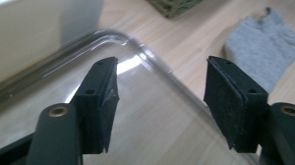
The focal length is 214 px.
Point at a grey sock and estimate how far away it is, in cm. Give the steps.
Position in the image: (264, 47)
Opposite edges: (239, 24), (288, 65)
Span in the image = √((288 - 239)² + (65 - 24)²) = 64 px
Actual span ≈ 7.9 cm
Depth = focal length · actual span / span in the image = 214 · 7.9 / 64 = 26.4 cm
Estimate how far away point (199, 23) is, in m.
0.261
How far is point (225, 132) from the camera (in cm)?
8.4
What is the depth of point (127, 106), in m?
0.177
